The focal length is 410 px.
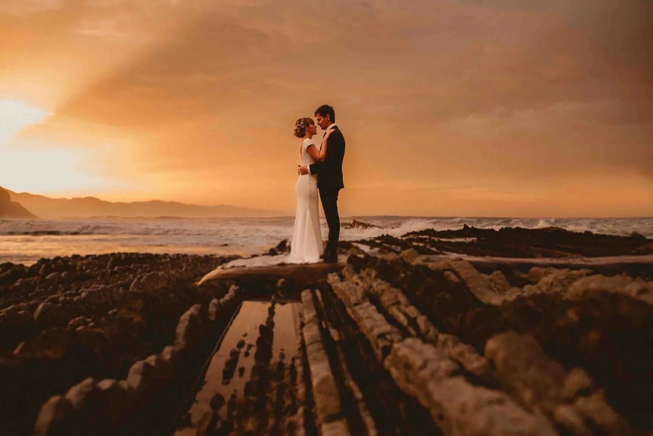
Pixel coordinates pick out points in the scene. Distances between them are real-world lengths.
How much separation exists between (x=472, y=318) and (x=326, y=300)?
2502 mm

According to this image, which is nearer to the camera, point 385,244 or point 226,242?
point 385,244

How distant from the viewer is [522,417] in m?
1.09

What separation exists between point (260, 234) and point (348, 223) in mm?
9848

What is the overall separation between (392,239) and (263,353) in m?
8.19

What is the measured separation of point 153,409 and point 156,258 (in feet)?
36.8

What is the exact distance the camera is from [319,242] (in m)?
6.25

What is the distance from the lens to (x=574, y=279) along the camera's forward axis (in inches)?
110

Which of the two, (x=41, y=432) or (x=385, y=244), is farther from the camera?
(x=385, y=244)

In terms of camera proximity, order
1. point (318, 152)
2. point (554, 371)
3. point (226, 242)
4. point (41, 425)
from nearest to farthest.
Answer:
point (554, 371) → point (41, 425) → point (318, 152) → point (226, 242)

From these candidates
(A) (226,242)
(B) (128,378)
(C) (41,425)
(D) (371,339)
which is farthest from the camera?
(A) (226,242)

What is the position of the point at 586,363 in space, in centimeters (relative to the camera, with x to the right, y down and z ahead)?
(85, 47, 132)

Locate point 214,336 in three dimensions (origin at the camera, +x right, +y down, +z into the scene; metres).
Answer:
(-0.90, 0.95, 3.26)

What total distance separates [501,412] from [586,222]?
38317 millimetres

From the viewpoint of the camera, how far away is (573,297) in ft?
6.66

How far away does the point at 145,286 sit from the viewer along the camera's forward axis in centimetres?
566

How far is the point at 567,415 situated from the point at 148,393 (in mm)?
1776

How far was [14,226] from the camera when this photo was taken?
3091 cm

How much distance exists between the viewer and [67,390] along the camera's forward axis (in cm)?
196

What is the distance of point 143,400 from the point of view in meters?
1.91

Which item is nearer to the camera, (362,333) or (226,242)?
(362,333)

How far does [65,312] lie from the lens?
417 cm

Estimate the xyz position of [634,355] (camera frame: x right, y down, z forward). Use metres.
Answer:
(0.97, 0.43, 1.27)
